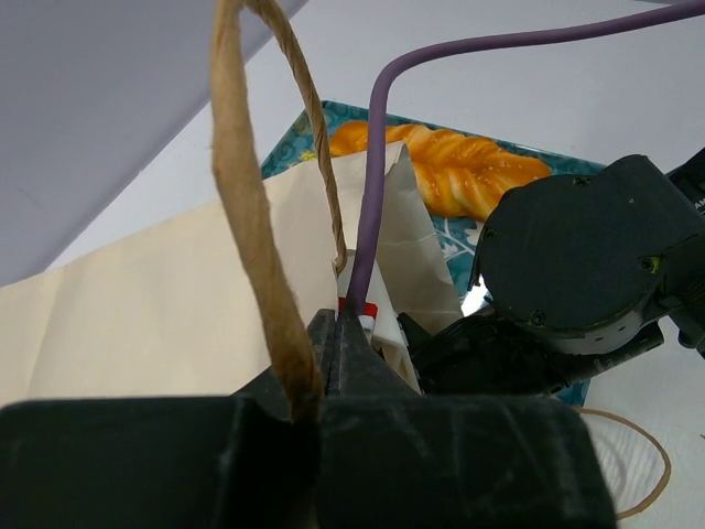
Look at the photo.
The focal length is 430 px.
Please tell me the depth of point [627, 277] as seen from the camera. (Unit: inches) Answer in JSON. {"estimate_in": 5.4}
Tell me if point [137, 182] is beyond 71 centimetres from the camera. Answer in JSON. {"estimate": false}
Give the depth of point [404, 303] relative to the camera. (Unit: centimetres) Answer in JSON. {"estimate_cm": 24.0}
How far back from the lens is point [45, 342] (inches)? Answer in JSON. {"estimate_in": 12.0}
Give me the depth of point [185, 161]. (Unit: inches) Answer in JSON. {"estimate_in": 21.2}
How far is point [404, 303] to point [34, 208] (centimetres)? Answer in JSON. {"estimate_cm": 44.1}
